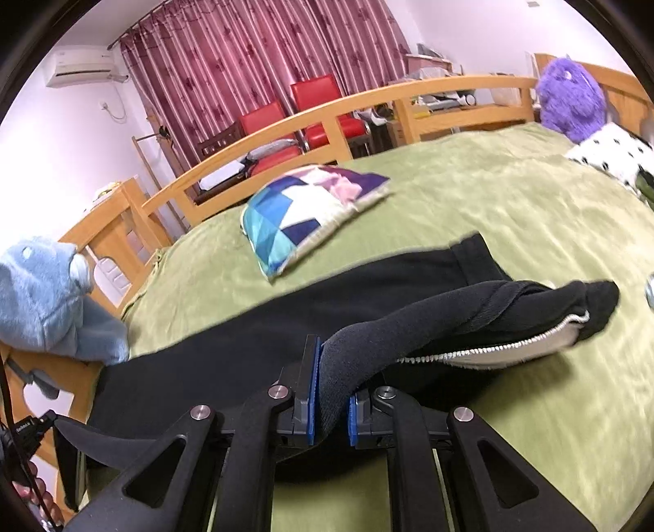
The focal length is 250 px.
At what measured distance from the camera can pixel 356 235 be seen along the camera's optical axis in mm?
501

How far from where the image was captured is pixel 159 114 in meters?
1.50

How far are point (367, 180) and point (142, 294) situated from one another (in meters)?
0.83

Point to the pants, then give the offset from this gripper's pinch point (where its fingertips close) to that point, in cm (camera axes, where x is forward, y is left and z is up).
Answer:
(266,322), offset (25.9, 10.4, -3.3)

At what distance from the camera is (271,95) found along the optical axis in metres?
1.58

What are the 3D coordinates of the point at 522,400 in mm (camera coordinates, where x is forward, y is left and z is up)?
(181, -198, -125)

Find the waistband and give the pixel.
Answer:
(592, 302)

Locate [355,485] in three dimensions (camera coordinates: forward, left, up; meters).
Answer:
(0.185, -0.024, -0.201)

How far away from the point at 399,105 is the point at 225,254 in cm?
75.7

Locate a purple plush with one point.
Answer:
(570,100)

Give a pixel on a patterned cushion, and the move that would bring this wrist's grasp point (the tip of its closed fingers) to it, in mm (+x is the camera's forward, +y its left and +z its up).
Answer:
(310,212), offset (366, 44, 170)

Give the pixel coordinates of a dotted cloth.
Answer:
(609, 153)

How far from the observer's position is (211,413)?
6.4 centimetres

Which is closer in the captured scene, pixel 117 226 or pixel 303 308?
pixel 303 308

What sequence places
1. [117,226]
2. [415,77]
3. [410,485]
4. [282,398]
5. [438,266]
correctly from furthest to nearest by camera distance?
[415,77] → [117,226] → [438,266] → [282,398] → [410,485]

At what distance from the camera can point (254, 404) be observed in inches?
2.79

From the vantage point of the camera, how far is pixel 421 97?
1245mm

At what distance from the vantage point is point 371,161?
2.515 ft

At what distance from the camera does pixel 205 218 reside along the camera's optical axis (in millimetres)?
911

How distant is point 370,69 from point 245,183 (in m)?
1.70

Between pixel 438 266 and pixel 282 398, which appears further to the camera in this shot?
pixel 438 266

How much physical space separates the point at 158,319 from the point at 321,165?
613 millimetres
